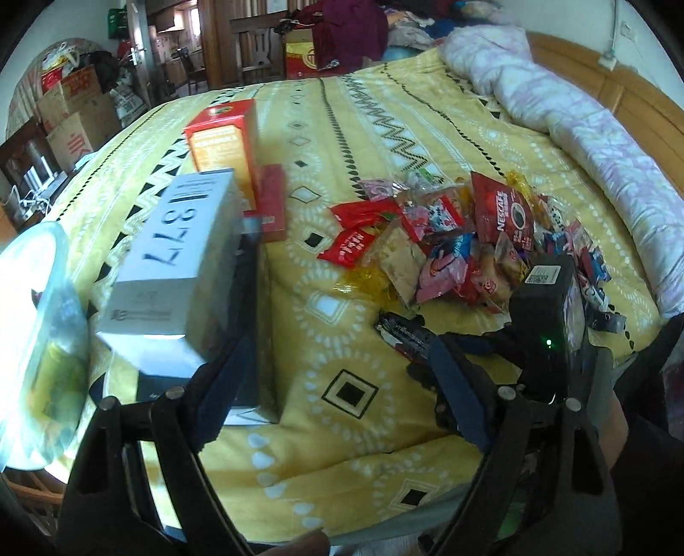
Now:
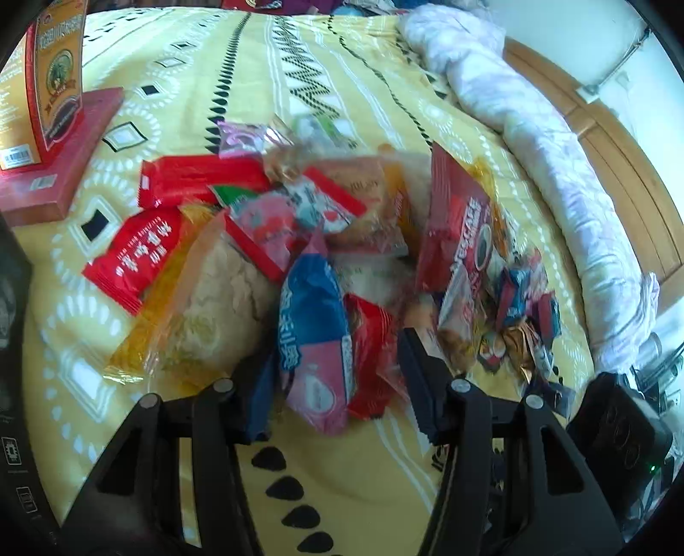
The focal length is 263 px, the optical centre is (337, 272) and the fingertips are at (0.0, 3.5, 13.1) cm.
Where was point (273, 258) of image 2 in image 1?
[418, 236]
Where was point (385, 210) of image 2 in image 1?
[462, 212]
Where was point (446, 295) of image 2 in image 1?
[497, 245]
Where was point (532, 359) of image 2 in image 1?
[580, 292]
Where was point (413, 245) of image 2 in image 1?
[476, 224]
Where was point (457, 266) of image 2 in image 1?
[501, 227]
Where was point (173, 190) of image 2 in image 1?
[356, 220]
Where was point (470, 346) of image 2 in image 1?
[520, 275]
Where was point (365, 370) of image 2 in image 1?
[465, 282]
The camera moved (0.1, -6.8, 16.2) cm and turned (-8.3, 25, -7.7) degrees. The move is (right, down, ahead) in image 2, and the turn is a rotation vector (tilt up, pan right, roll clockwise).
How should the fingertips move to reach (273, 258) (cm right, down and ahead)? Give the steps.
Same point in image 1: (418, 236)
Lens distortion: small
With the camera's turn undone = (418, 236) rotated by (8.3, -25, 7.7) degrees = (308, 201)
Parallax in y = 201 - 258 = -57 px
Pixels from centre = 201 - 272 = -71 px
Depth = (focal length * move down - pixels from centre * move ahead) / parallax = (263 * (-6.8) - (-71) * 16.2) / (-57) = (-1788.4 - (-1150.2)) / (-57) = -638.2 / (-57) = 11.2 cm
Right of the camera = (x - centre x) * depth / focal length = (273 - 337) * 11.2 / 263 = -2.7 cm
Down from the camera = (y - centre y) * depth / focal length = (258 - 272) * 11.2 / 263 = -0.6 cm
Offset = (right, down, depth) - fingertips = (-2.7, -0.6, 11.2) - (0.0, 3.5, 13.1) = (-2.7, -4.1, -1.9) cm
Between the fingers? no
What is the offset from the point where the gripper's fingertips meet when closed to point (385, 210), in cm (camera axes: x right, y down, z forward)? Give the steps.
Same point in image 1: (462, 212)
Lens distortion: too large to triangulate
Depth by eye: about 14.9 cm
Right of the camera: about 2.8 cm
Down from the camera: about -3.7 cm
Offset = (right, down, depth) - fingertips = (2.8, -3.7, 14.9) - (0.0, 3.5, 13.1) = (2.8, -7.2, 1.8) cm
Between the fingers? no
